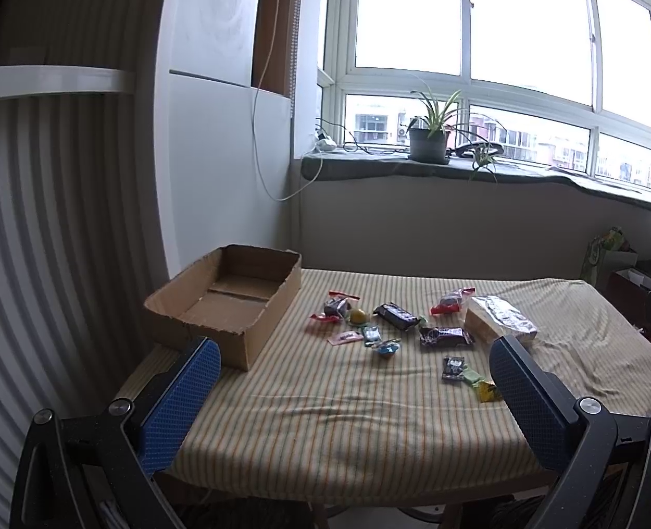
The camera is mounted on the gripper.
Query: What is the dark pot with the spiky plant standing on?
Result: The windowsill
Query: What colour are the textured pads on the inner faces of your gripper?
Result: The textured pads on your gripper are blue.
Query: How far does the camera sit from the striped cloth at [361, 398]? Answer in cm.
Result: About 32.7 cm
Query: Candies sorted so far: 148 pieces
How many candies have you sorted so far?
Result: I have sorted 148 pieces so far.
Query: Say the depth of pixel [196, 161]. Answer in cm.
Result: About 48.4 cm
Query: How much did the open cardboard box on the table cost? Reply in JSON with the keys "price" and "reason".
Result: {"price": null, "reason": "The photo does not show what the box cost."}
